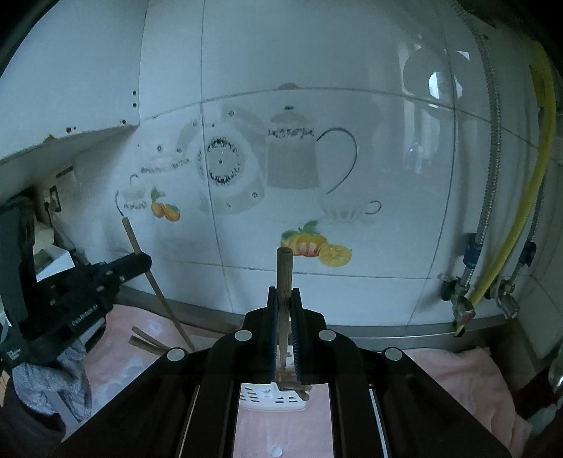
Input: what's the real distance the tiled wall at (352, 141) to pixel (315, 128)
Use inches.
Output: 2 inches
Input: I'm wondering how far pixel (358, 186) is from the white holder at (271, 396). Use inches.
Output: 13 inches
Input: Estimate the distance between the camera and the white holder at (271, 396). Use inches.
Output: 11 inches
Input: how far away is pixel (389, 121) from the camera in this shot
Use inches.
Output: 8 inches
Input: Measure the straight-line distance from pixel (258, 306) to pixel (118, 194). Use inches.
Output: 14 inches
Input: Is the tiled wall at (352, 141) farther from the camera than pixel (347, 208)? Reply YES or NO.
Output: NO
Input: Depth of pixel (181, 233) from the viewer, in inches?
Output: 13 inches
